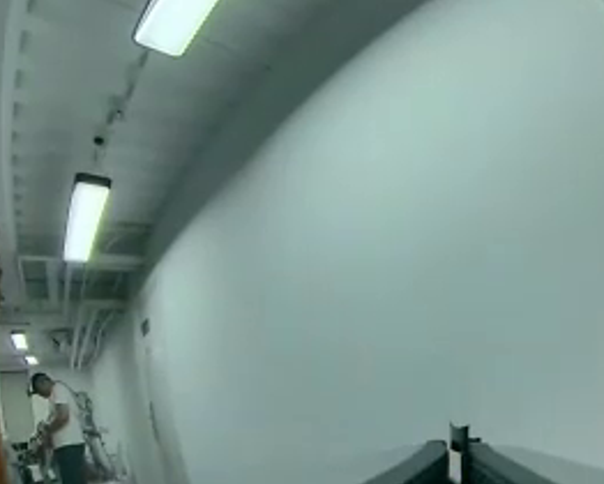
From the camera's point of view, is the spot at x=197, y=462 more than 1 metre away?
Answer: Yep
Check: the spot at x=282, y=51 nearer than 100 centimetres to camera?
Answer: Nope
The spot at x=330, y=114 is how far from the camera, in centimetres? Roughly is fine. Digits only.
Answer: 125
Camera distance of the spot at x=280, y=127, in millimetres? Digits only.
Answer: 1527
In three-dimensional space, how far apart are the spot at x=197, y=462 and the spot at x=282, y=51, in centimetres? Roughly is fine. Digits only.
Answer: 245
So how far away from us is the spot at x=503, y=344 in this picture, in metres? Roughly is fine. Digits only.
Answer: 0.64
